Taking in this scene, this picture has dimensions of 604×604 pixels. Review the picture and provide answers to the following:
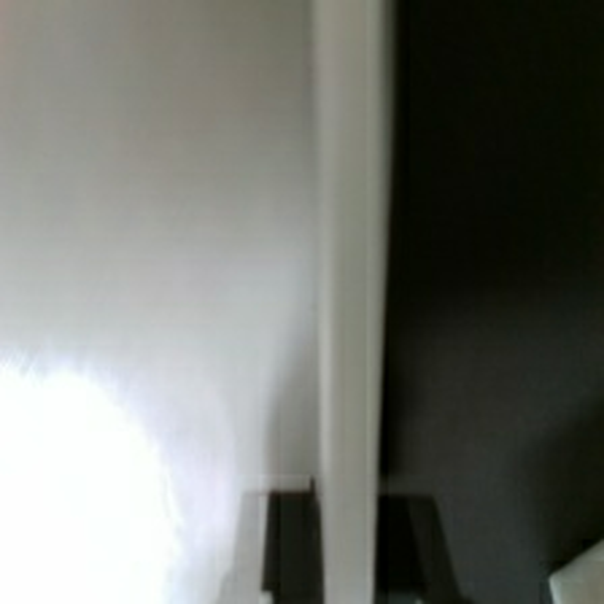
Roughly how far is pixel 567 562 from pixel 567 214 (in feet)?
0.15

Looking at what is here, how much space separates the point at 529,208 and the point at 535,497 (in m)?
0.04

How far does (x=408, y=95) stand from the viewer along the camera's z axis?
75mm

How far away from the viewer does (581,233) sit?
0.267ft

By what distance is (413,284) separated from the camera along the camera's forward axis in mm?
84

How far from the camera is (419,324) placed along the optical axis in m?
0.09

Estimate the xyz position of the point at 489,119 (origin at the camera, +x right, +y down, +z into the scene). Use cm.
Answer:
(3.3, -1.8, 7.7)

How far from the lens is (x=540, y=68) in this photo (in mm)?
75

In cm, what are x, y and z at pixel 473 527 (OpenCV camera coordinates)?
(3.7, 2.9, 9.5)

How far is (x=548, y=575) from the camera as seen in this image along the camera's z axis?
9.8 centimetres

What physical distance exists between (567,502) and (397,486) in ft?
0.14

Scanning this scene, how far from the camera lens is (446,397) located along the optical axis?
8.8 centimetres

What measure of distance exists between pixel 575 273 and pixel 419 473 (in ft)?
0.12

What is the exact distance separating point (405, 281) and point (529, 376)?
2.8 cm

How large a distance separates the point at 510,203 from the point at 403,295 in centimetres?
2.2

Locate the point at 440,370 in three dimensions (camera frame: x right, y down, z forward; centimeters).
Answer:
(2.7, 0.8, 8.7)

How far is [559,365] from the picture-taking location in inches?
3.41

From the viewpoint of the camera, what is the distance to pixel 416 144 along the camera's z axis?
78 millimetres
